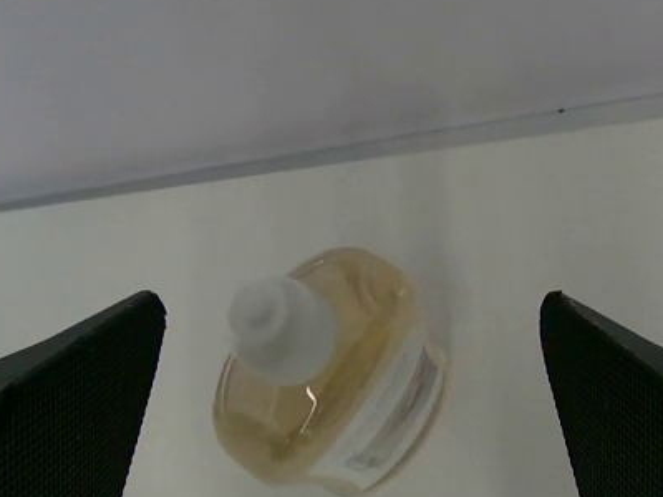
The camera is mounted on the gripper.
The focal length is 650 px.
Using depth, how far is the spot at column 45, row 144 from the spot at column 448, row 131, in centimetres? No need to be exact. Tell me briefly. It comes to 27 cm.
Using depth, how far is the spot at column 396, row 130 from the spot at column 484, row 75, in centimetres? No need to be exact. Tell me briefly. It comes to 7 cm.
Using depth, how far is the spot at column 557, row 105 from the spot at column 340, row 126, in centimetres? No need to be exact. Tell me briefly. It comes to 14 cm.
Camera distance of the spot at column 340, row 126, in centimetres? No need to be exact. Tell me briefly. I'd say 43 cm.
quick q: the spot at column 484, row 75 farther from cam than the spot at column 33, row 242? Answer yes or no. no
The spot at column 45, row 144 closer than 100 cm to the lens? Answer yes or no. yes
